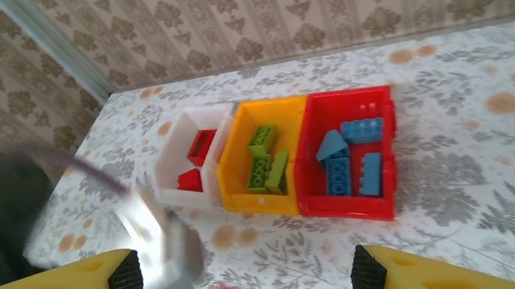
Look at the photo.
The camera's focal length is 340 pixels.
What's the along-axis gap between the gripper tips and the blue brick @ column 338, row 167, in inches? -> About 13.7 inches along the axis.
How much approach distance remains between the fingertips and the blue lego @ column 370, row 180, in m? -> Roughly 0.303 metres.
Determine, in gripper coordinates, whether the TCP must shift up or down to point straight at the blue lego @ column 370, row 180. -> To aim directly at the blue lego @ column 370, row 180, the end effector must shift, in its own frame, down.
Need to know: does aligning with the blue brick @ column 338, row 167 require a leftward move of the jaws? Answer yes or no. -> No
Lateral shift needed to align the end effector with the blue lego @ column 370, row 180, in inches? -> Estimate: 6.7 inches right.
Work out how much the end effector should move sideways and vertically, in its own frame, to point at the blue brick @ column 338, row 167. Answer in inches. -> The gripper should go 5.5 inches right and 6.9 inches down.
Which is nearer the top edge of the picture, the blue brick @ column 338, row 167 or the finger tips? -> The blue brick @ column 338, row 167 is closer to the top edge than the finger tips.
